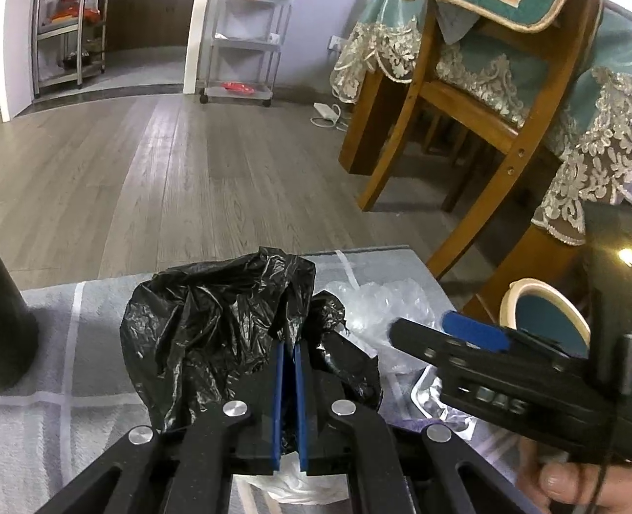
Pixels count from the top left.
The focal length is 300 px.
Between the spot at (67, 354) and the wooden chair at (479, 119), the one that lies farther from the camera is the wooden chair at (479, 119).
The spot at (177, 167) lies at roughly 76 cm from the camera.
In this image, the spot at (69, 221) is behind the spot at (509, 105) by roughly 7 cm.
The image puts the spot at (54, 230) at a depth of 49 cm.
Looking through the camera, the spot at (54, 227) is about 50 cm away.
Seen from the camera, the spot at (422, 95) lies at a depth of 60 cm.
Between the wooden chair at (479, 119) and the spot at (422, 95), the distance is 18 cm.
